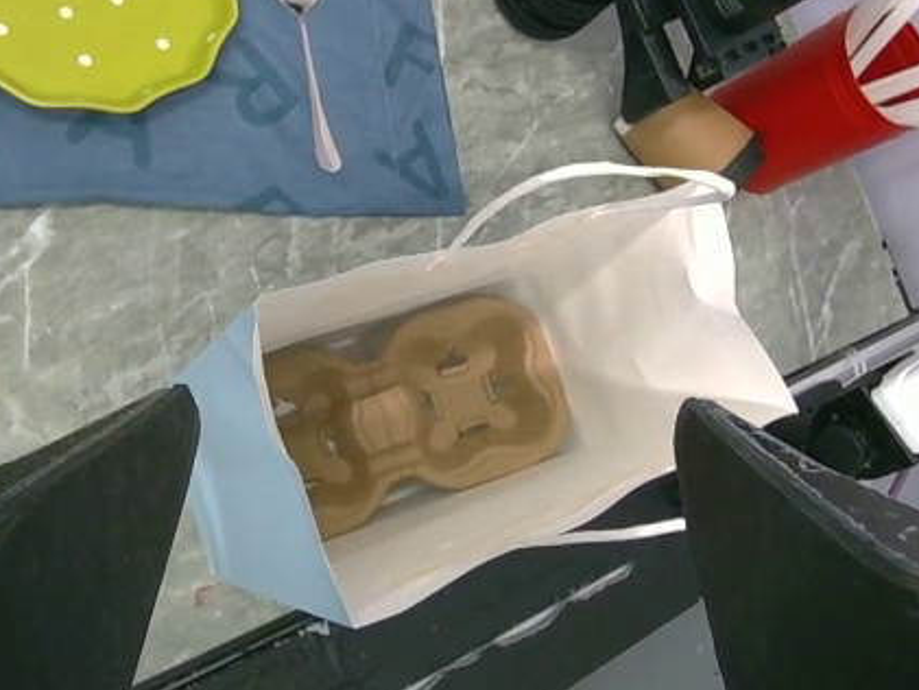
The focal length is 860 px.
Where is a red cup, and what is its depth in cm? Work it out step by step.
Position in the image: (806, 108)
Edges: (801, 39), (852, 153)
Size in pixels = √((852 - 801)² + (153 - 39)²) = 125 px
Actual size ≈ 9.8 cm
Distance = focal length × actual size / size in pixels = 860 × 9.8 / 125 = 67.4 cm
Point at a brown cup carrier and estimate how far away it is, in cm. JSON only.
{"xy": [457, 409], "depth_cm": 54.0}
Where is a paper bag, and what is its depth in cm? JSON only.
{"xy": [627, 284], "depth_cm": 42.7}
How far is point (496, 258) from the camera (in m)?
0.362
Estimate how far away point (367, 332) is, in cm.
51.0
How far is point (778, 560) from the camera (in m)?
0.100
